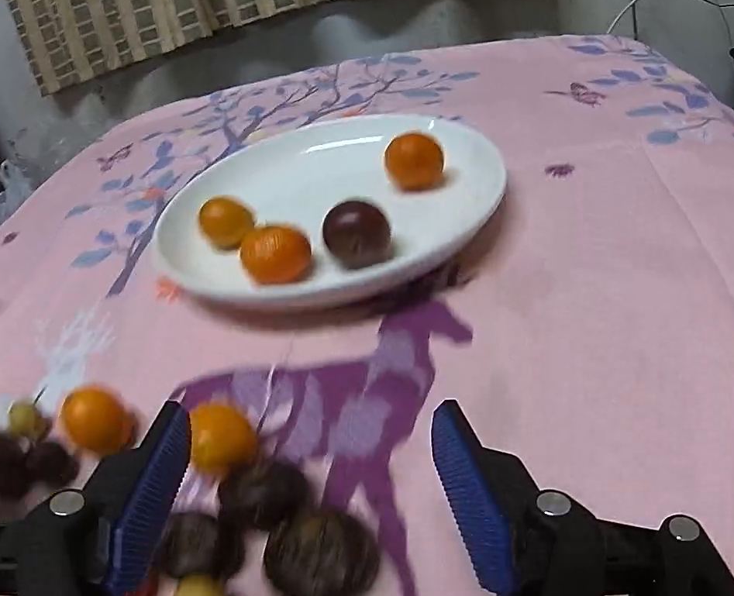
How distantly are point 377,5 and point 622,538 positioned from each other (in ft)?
3.82

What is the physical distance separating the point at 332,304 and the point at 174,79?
1.16m

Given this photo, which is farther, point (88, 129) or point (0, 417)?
point (88, 129)

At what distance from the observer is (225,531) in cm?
16.1

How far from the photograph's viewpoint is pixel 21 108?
3.958ft

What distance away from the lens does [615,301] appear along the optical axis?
22.8cm

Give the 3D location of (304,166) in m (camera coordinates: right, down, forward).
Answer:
(-0.054, -0.118, 0.413)

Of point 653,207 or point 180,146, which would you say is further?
point 180,146

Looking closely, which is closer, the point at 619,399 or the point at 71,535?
the point at 71,535

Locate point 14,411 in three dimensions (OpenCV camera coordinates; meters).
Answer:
(-0.209, 0.070, 0.224)

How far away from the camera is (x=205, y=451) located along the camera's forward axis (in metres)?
0.18

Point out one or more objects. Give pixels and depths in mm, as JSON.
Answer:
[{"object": "white oval plate", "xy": [310, 148], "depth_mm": 423}]

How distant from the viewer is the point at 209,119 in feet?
2.01

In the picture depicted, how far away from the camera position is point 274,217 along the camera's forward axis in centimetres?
36.5

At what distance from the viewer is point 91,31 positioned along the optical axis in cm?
97.4

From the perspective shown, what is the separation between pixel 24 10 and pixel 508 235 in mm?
1462

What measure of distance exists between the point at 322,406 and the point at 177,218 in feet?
0.70

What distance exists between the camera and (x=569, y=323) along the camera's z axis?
0.741 ft
